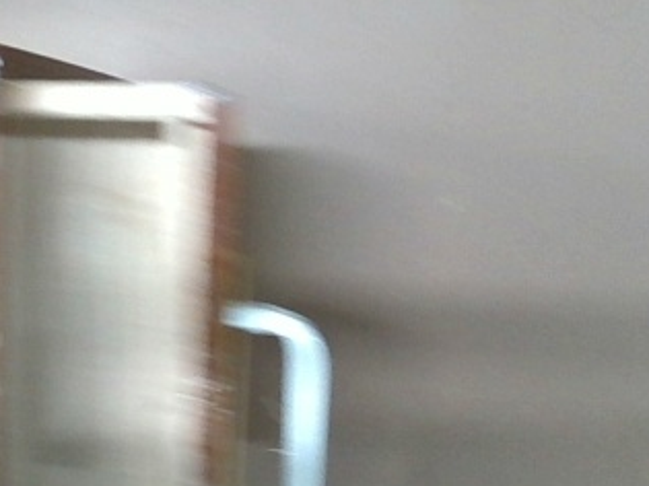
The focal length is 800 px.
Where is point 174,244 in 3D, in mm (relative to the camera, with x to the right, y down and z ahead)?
(-53, 0, 275)

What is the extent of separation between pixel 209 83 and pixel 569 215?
20.3 centimetres

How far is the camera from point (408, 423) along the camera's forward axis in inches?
18.10

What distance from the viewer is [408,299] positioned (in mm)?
449

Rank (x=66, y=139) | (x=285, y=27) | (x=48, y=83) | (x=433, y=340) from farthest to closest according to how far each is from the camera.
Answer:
(x=433, y=340)
(x=285, y=27)
(x=66, y=139)
(x=48, y=83)

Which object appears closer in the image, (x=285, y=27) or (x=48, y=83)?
(x=48, y=83)

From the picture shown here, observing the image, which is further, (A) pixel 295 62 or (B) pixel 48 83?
(A) pixel 295 62

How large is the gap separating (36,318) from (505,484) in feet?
0.965

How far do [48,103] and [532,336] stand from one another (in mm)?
302

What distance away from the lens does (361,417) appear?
1.505 ft

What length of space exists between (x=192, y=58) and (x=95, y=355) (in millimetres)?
197

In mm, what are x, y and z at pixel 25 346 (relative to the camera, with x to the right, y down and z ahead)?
(-110, 39, 282)

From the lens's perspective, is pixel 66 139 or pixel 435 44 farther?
pixel 435 44

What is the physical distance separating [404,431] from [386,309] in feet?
0.232

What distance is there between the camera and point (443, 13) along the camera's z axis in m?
0.426

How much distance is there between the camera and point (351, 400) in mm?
457

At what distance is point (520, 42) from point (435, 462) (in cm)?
23.2

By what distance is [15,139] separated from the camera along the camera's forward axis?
259 mm

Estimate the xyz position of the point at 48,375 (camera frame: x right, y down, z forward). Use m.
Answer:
(-0.103, 0.050, 0.289)

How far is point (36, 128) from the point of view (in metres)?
0.266

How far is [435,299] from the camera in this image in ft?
1.473

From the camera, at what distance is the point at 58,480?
291 millimetres

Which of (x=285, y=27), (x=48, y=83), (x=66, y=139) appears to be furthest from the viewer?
(x=285, y=27)
